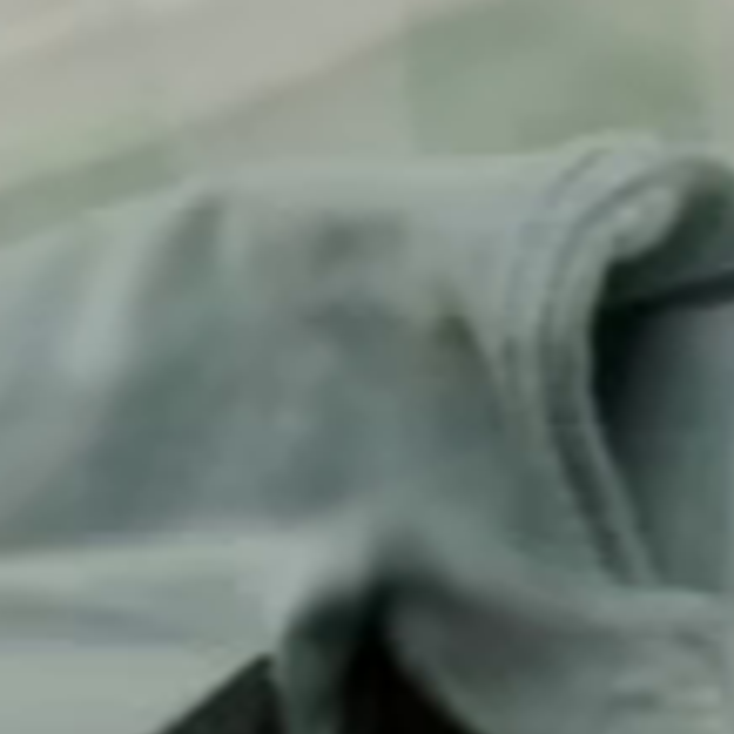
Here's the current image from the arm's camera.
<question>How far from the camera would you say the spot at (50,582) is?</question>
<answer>21.8 centimeters</answer>
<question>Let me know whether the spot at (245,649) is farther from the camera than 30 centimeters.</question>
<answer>no</answer>
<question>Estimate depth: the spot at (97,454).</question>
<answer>21.3 centimeters</answer>
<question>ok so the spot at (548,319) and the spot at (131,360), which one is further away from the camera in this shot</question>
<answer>the spot at (131,360)</answer>
